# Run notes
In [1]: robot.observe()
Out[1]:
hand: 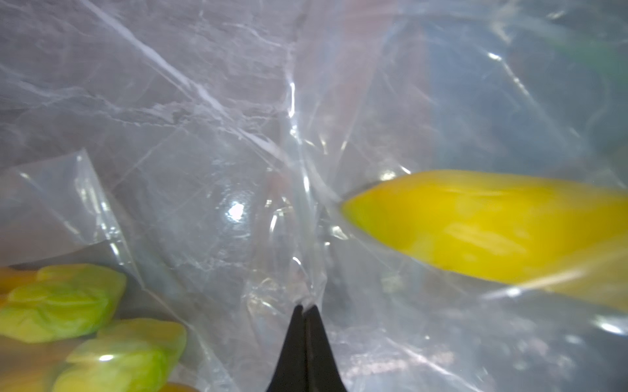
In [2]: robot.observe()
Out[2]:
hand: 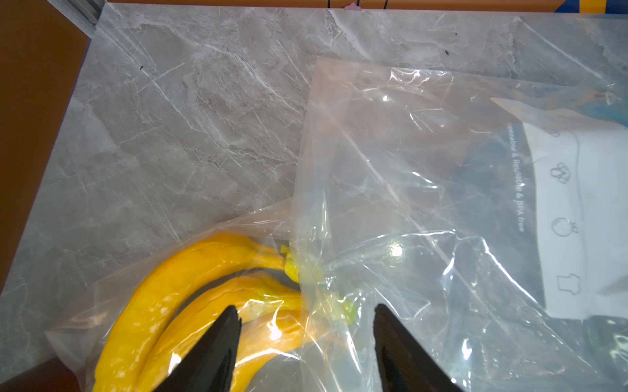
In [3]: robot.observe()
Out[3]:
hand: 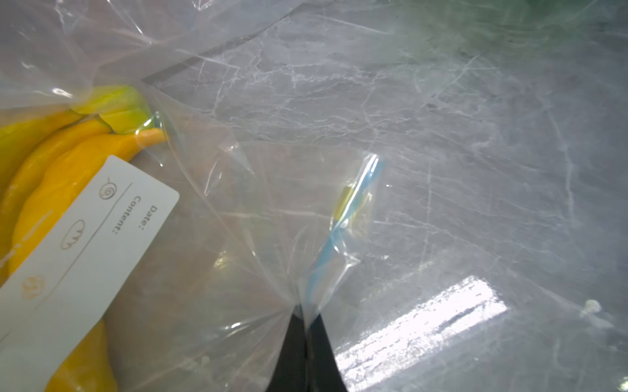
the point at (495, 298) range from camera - 14 cm.
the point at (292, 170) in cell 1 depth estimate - 11 cm.
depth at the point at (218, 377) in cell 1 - 12 cm.
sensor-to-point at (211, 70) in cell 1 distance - 12 cm.
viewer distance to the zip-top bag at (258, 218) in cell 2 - 22 cm.
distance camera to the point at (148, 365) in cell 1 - 9 cm.
